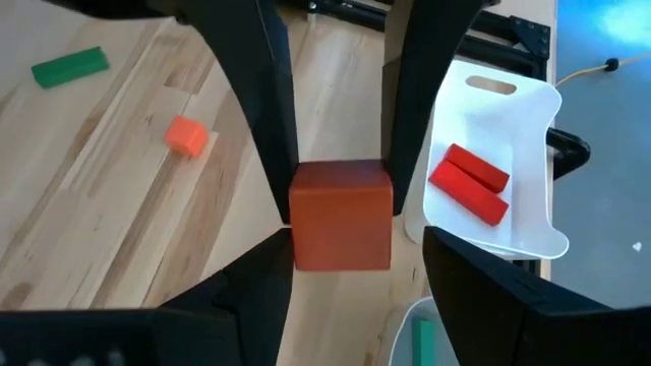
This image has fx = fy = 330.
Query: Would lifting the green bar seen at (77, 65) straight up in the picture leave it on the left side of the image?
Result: yes
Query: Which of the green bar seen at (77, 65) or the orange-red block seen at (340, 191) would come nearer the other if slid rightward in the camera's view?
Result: the green bar
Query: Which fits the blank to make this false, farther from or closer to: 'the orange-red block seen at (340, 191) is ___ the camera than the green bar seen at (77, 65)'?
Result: farther from
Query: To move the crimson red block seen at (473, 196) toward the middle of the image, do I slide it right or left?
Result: left
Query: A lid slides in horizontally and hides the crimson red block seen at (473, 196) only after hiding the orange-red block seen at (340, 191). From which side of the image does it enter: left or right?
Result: left
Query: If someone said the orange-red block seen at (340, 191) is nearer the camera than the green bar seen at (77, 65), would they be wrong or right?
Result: right
